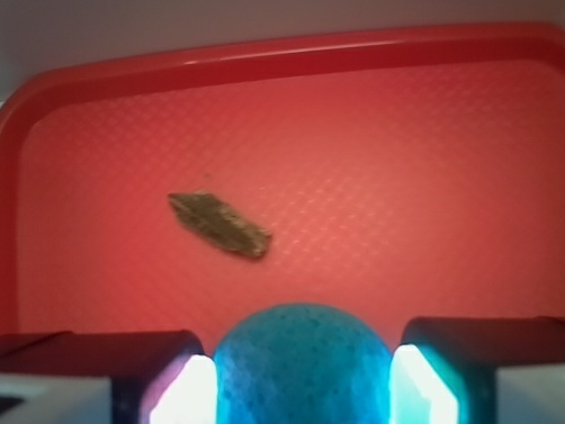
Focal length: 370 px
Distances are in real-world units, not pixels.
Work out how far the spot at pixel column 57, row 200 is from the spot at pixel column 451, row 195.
25.3 cm or so.
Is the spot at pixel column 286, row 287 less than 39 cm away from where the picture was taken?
yes
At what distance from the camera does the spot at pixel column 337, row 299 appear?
Its depth is about 22.2 cm.
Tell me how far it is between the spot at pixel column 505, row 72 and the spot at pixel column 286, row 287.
Roughly 20.2 cm in a straight line.
